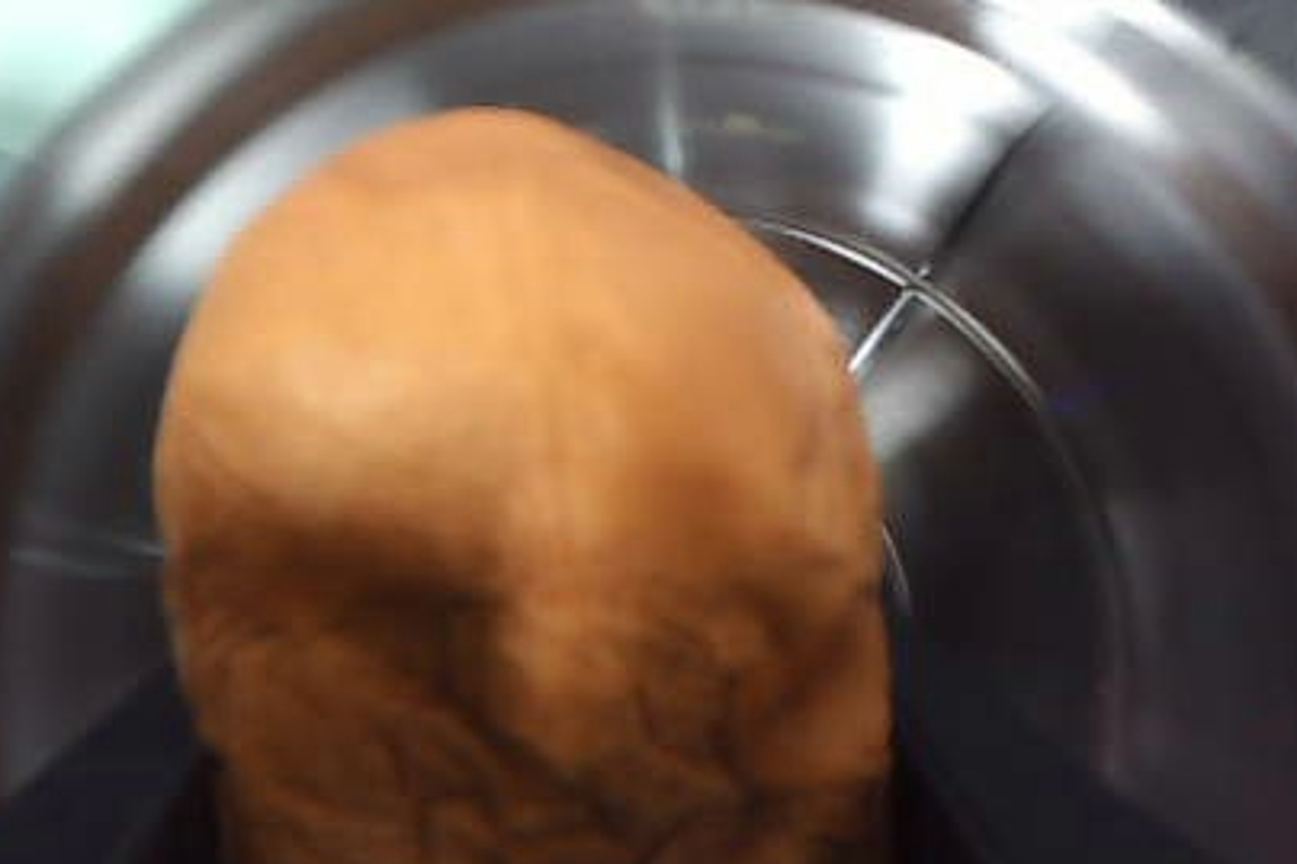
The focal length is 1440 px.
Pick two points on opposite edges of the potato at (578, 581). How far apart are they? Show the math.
True size ≈ 4.3 cm
Opposite edges: (165, 581), (881, 581)
Apparent size = 881 − 165 = 716 px
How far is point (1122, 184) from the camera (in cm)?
13.2
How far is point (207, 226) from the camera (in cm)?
14.3
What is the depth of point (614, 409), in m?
0.080
